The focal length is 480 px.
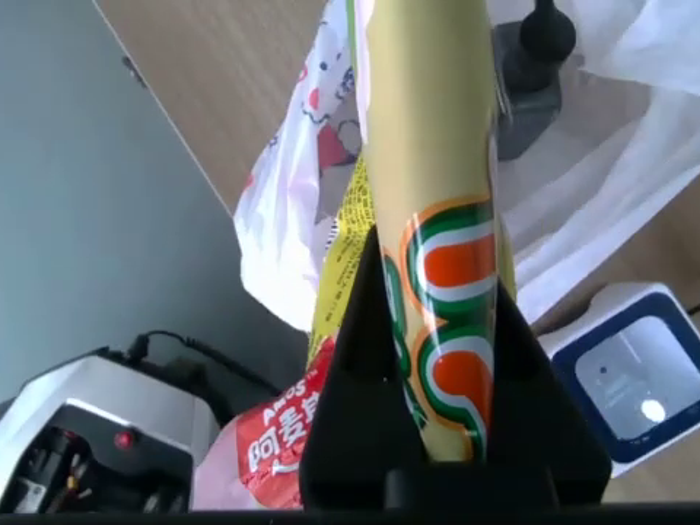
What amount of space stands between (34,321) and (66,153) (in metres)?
0.368

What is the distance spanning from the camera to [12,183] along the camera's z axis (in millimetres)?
1057

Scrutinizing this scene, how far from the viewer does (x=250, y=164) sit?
0.382m

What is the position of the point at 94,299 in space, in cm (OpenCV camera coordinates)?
(-54.3, 8.0, 104.3)

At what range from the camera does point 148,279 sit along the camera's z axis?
1024mm

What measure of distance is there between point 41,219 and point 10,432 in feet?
1.422

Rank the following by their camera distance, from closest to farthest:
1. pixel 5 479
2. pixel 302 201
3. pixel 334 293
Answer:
pixel 334 293 → pixel 302 201 → pixel 5 479

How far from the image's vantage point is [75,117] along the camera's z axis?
1.032m

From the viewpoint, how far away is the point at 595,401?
33.2 centimetres

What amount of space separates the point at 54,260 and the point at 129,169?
25.7 centimetres

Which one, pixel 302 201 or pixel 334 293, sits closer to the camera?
pixel 334 293

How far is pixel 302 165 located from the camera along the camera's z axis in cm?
28.0

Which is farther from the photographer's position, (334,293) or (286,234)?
(286,234)

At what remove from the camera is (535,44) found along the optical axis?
0.803ft

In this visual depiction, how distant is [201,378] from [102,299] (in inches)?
10.77

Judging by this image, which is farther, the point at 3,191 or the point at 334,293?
the point at 3,191

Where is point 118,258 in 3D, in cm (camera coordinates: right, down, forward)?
(-48.6, -0.8, 103.2)

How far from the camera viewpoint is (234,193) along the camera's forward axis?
1.258 feet

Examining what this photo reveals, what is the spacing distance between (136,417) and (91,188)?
485 mm

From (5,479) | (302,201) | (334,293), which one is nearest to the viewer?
(334,293)

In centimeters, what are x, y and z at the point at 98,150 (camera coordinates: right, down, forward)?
(-52.6, -23.5, 102.6)

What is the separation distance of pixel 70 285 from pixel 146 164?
0.310 metres

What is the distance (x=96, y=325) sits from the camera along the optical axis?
1.043m
